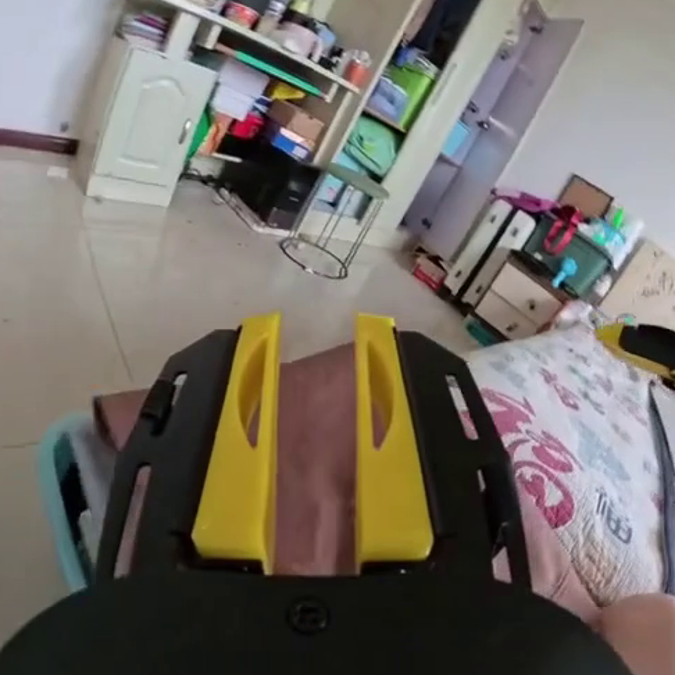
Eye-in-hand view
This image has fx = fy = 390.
The spot at pixel x=195, y=325 is at a depth of 5.7 ft.
In the depth comparison of the spot at pixel x=50, y=153 and the spot at pixel x=384, y=85, the closer one is the spot at pixel x=50, y=153.
As the crow flies, the spot at pixel x=50, y=153 to the spot at pixel x=593, y=185 is 15.5 ft.
The estimated depth of the spot at pixel x=557, y=157 from the camera is 10.9 ft.
Looking through the camera, the spot at pixel x=593, y=185 is about 10.2 ft away.
Comparing the spot at pixel x=443, y=204 and the spot at pixel x=393, y=489, the more distant object is the spot at pixel x=443, y=204.
The distance separating the spot at pixel x=195, y=325 and the spot at pixel x=443, y=204 is roughly 10.9 ft.
